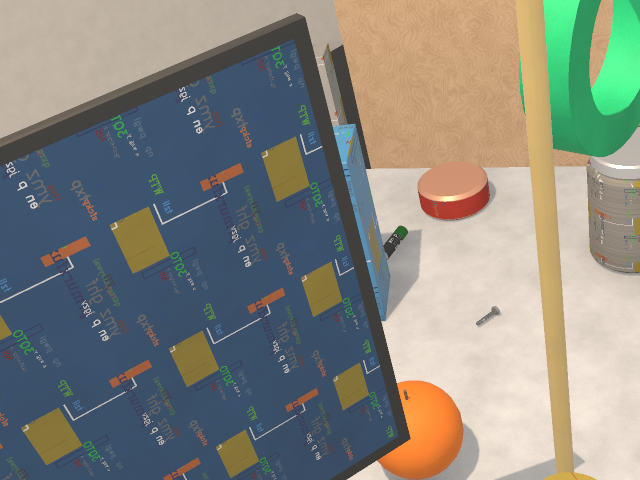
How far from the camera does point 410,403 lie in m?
0.615

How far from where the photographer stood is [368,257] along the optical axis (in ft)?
2.495

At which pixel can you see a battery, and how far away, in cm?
(395, 240), 89.8 cm

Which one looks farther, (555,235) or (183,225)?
(183,225)

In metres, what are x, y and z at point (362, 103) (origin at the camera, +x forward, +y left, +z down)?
(1.341, -0.074, -0.238)

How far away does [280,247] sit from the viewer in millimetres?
434

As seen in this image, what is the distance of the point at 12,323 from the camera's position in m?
0.376

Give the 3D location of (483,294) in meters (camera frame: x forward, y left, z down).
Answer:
(0.808, -0.172, 0.057)

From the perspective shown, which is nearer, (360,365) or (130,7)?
(360,365)

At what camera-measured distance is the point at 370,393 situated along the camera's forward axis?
52.3 centimetres

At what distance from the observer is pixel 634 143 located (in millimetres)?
737

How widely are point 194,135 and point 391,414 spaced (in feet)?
0.866

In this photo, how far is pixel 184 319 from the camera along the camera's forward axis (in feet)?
1.389

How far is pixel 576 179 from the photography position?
3.063 feet

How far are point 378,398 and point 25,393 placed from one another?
9.26 inches

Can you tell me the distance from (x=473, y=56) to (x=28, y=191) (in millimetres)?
981

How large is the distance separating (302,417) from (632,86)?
0.280 meters
